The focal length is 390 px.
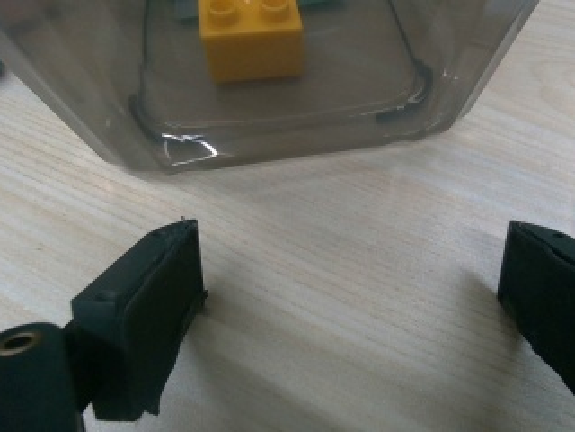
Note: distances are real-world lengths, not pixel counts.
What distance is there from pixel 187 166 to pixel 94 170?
30 mm

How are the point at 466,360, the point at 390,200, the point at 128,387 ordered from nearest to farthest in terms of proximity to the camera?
the point at 128,387
the point at 466,360
the point at 390,200

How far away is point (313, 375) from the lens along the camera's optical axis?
0.094m

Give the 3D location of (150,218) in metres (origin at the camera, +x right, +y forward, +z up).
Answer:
(-0.040, 0.118, -0.001)

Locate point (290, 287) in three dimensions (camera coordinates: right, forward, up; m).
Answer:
(0.001, 0.105, -0.019)

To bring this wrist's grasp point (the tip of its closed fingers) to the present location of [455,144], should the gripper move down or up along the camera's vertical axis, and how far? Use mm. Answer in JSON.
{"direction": "up", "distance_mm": 30}

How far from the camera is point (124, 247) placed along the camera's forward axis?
0.114 metres

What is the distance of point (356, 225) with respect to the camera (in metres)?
0.112

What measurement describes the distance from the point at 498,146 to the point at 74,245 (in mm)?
133

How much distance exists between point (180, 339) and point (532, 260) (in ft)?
0.233

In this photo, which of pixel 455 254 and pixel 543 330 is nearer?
pixel 543 330

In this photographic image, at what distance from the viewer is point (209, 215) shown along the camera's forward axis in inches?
4.61

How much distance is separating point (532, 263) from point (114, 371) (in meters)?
0.077

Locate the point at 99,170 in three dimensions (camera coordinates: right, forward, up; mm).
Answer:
(-59, 128, 14)

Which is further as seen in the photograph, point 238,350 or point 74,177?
point 74,177

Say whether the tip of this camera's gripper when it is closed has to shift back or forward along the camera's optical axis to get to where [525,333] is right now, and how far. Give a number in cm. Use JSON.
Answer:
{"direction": "back", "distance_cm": 3.3}

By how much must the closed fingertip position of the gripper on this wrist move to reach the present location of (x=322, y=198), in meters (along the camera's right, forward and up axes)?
(-0.007, 0.006, 0.012)

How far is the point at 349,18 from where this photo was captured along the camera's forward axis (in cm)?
14.8

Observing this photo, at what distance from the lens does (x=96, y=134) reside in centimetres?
10.6

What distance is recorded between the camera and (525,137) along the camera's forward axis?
0.124 metres

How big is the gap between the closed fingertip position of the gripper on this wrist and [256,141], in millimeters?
44

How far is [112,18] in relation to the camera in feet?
0.459

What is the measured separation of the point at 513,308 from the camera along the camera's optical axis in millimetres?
91

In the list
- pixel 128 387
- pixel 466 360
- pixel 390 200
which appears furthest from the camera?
pixel 390 200

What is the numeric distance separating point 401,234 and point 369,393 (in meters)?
0.043

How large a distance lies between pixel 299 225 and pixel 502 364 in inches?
2.49

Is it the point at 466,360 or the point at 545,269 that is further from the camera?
the point at 466,360
